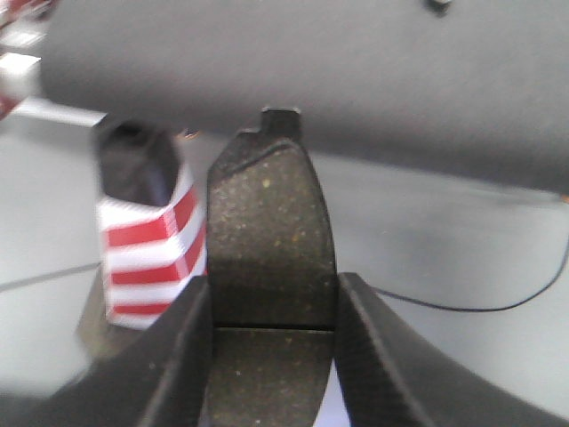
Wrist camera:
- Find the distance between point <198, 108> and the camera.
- ~46.8 cm
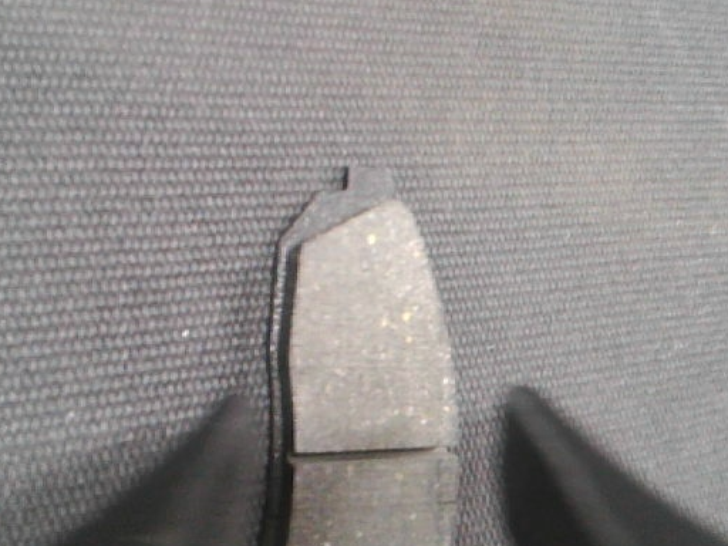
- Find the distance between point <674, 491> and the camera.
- ~17.6 cm
